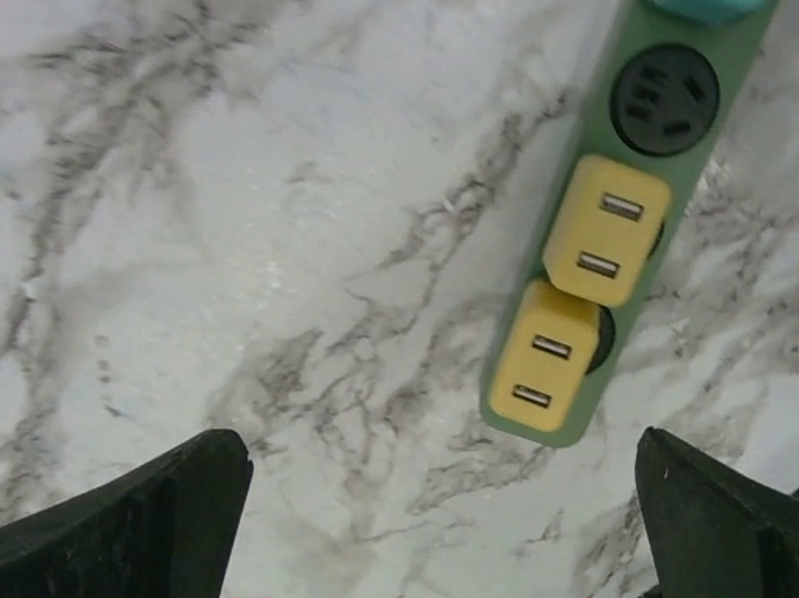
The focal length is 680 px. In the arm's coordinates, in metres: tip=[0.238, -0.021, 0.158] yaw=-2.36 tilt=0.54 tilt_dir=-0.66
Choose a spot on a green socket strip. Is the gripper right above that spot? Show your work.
Green socket strip: pixel (649, 30)
Spot straight below the gripper: (476, 289)
Error right in the picture ~ 0.060 m
Error up in the picture ~ 0.096 m
Picture right, in the arm's axes = (cos(yaw), sin(yaw)) = (cos(-2.36), sin(-2.36)) = (-0.710, -0.704)
Picture up, in the arm's axes = (-sin(yaw), cos(yaw)) = (0.704, -0.710)
Move = error right * picture right + error up * picture up = 0.060 * (-0.710, -0.704) + 0.096 * (0.704, -0.710) = (0.025, -0.110) m
New position = tip + move = (0.238, -0.021) + (0.025, -0.110) = (0.263, -0.131) m
Length of the move = sqrt(0.025**2 + (-0.110)**2) = 0.113 m
Lined up (within 0.02 m)? 0.113 >= 0.02, so no
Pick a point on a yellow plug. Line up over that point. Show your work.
Yellow plug: pixel (616, 199)
Spot straight below the gripper: (476, 289)
Error right in the picture ~ 0.045 m
Error up in the picture ~ 0.045 m
Picture right, in the arm's axes = (cos(yaw), sin(yaw)) = (cos(-2.36), sin(-2.36)) = (-0.710, -0.704)
Picture up, in the arm's axes = (-sin(yaw), cos(yaw)) = (0.704, -0.710)
Move = error right * picture right + error up * picture up = 0.045 * (-0.710, -0.704) + 0.045 * (0.704, -0.710) = (0.000, -0.064) m
New position = tip + move = (0.238, -0.021) + (0.000, -0.064) = (0.238, -0.085) m
Length of the move = sqrt(0.000**2 + (-0.064)**2) = 0.064 m
Lined up before moving (within 0.02 m)? 0.064 >= 0.02, so no
